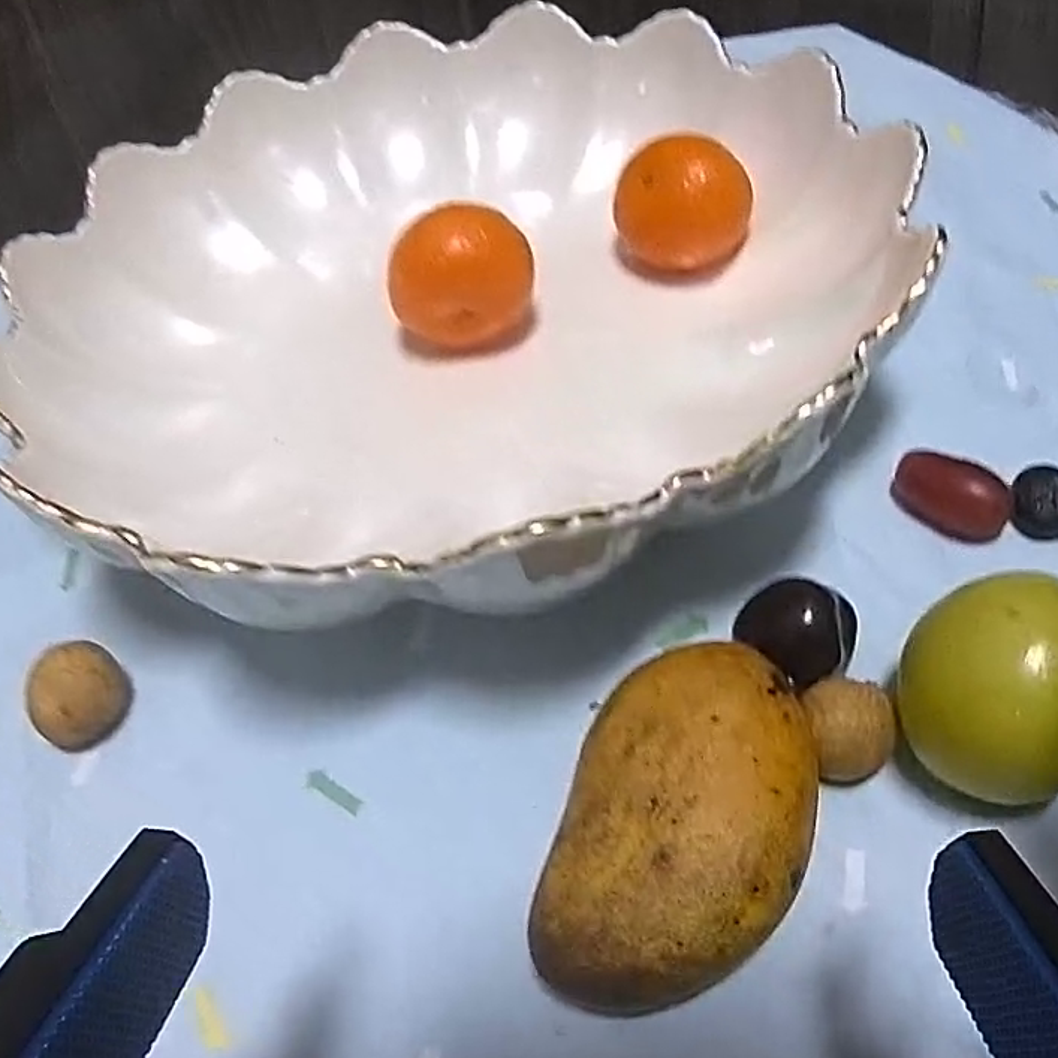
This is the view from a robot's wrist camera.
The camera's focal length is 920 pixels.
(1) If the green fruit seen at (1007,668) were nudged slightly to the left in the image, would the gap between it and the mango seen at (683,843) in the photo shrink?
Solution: yes
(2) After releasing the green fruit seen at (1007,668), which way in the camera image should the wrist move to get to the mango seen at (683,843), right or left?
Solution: left
